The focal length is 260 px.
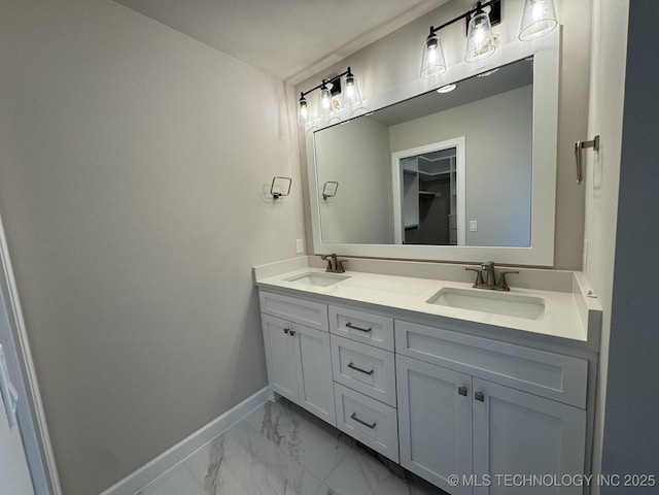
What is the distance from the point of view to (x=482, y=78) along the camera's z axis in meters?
1.30

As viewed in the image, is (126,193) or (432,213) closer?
(126,193)

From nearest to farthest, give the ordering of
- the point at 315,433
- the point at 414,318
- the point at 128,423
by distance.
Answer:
the point at 414,318, the point at 128,423, the point at 315,433

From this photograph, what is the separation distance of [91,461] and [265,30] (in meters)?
2.31

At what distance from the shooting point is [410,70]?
1.50 metres

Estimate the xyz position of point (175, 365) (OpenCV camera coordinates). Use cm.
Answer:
(-86, 66, 146)

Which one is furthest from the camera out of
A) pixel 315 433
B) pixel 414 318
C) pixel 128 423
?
pixel 315 433

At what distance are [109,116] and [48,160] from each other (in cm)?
32

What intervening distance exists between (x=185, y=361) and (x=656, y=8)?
2.08 metres

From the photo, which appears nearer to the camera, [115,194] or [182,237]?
[115,194]

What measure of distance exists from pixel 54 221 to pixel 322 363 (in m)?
1.41

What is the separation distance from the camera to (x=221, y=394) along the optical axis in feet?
5.47

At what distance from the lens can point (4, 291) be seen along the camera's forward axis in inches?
36.7

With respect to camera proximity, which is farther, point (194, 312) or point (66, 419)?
point (194, 312)

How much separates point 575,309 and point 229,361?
1.80 meters

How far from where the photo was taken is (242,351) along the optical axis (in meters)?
1.77

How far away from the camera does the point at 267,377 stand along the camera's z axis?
6.28 ft

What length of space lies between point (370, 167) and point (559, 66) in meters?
1.03

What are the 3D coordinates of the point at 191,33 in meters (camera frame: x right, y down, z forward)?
(-0.77, -1.18, 1.45)

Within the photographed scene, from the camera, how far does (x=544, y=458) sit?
0.88m

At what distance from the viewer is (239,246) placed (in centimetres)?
174

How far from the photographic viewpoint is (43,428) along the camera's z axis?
1042mm

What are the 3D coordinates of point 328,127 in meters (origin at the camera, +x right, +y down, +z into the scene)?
(0.00, -0.90, 1.95)
